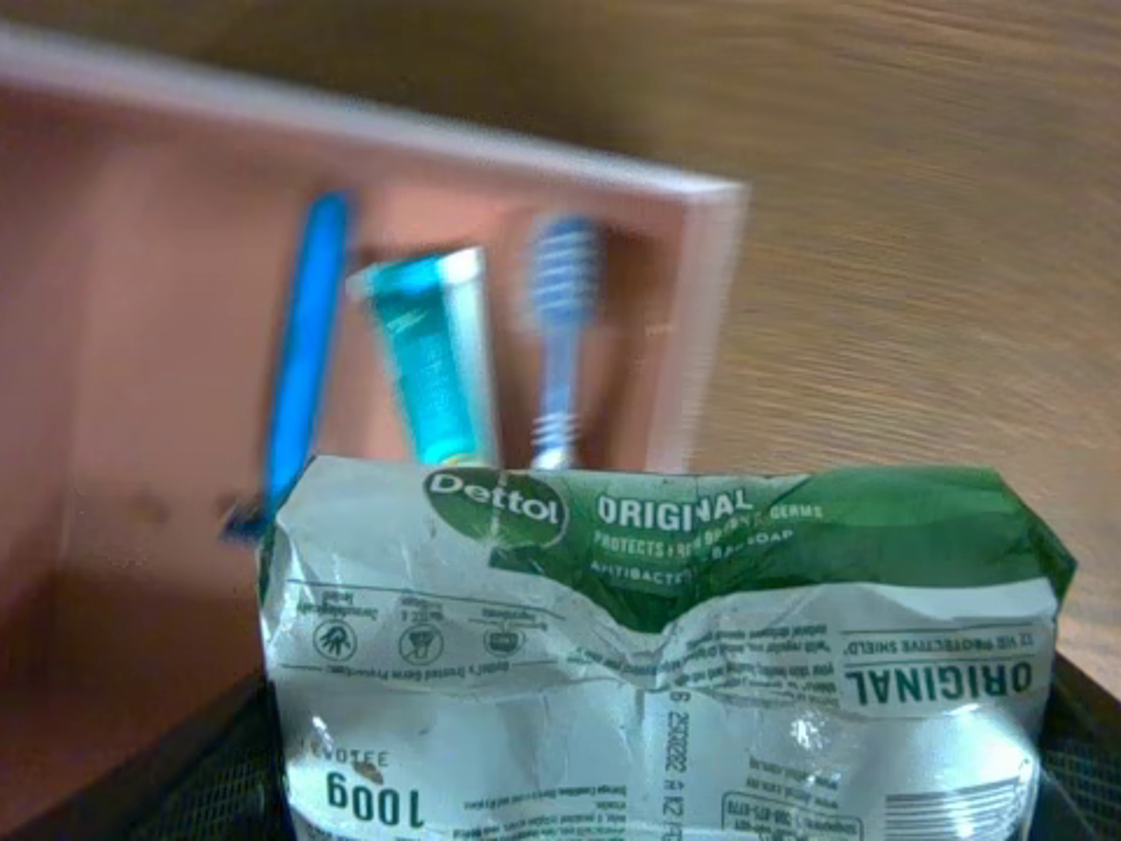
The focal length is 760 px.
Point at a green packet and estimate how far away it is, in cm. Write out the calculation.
Pixel: (594, 655)
Edges: (266, 647), (1050, 659)
Span in pixels = sqrt((1050 - 266)**2 + (659 - 647)**2) = 784 px
Physical span ~ 7.9 cm
Distance from the camera = focal length * physical span / span in pixels = 760 * 7.9 / 784 = 7.7 cm
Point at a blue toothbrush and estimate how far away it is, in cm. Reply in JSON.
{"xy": [323, 244], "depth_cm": 23.3}
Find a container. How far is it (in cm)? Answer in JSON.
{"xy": [89, 176], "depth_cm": 24.0}
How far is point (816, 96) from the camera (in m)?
0.231
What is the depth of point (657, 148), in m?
0.235
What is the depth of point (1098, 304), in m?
0.234
